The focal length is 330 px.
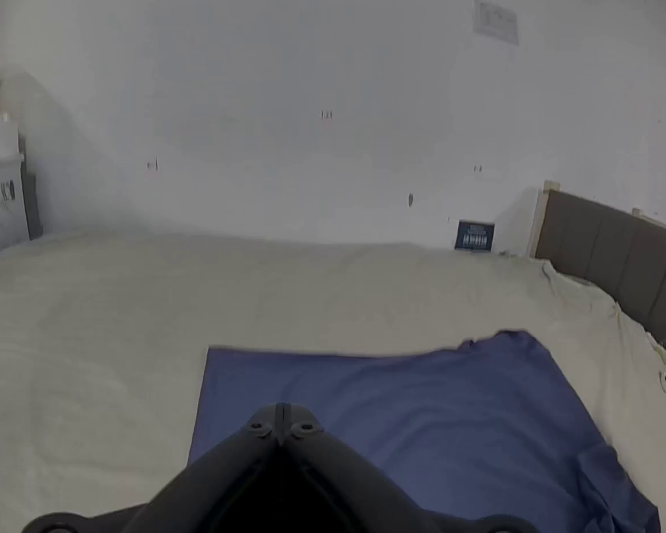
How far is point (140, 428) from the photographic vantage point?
322 mm

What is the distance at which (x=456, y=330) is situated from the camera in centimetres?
64.5

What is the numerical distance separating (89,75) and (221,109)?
23.63 inches

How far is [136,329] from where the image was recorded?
1.656ft

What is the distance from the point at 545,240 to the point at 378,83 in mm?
884

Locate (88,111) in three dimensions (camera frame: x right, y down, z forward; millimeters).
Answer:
(-941, -625, 932)

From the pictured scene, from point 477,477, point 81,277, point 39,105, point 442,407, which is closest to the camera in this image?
point 477,477

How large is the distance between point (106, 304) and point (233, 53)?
933mm

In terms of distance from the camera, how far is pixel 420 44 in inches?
39.22

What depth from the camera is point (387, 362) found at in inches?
20.43

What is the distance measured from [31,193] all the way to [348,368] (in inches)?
60.57

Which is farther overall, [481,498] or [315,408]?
[315,408]

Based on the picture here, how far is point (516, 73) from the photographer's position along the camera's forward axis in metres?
1.053

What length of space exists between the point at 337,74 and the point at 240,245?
0.687 meters

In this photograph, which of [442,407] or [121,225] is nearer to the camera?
[442,407]

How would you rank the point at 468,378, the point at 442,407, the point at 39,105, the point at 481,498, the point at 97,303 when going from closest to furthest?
the point at 481,498, the point at 442,407, the point at 468,378, the point at 97,303, the point at 39,105

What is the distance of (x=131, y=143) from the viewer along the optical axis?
3.312 feet

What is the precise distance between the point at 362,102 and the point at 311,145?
24.1 cm

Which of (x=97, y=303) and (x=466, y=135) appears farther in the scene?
(x=466, y=135)

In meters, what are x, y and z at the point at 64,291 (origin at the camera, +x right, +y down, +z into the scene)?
(-0.612, 0.060, 0.569)

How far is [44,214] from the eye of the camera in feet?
3.423

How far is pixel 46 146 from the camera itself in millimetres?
944

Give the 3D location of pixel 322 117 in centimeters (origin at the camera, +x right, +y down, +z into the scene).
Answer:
(-2.4, -52.3, 106.3)
